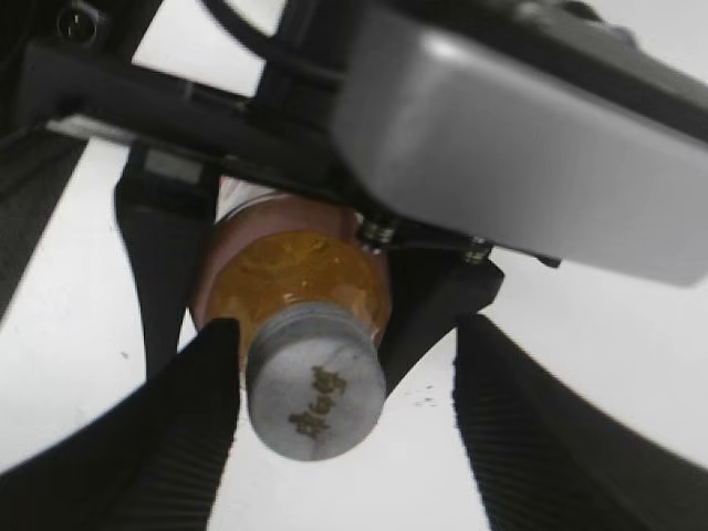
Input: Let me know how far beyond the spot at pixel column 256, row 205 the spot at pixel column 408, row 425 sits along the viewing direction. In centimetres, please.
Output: 21.9 cm
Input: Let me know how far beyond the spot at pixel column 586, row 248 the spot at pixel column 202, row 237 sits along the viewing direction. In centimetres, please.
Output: 5.7 cm
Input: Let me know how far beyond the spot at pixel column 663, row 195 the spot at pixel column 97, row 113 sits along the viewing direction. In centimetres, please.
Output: 4.9 cm
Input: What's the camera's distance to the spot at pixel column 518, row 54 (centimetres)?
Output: 6.4 cm
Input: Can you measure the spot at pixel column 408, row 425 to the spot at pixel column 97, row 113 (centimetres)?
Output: 30.8 cm
